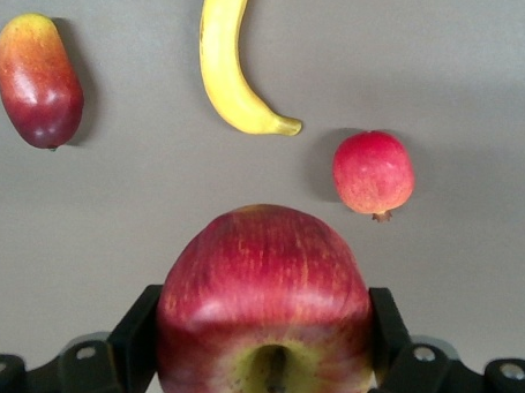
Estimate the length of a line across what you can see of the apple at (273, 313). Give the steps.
True size: about 6.3 cm
Opposite edges: (157, 313), (372, 313)
Size in pixels = 372 - 157 = 215 px
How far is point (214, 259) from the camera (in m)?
0.127
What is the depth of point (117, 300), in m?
0.491
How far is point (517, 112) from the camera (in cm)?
45.3
